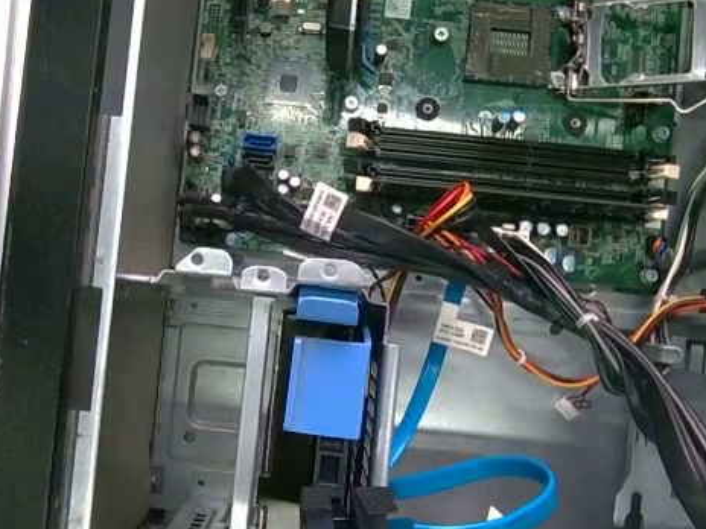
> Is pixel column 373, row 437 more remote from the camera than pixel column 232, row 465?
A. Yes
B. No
B
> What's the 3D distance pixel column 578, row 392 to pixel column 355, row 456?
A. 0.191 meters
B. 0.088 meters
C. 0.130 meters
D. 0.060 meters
A
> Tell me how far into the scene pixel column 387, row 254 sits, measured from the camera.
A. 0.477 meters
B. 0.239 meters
B
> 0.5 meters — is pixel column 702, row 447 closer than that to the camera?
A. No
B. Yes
B
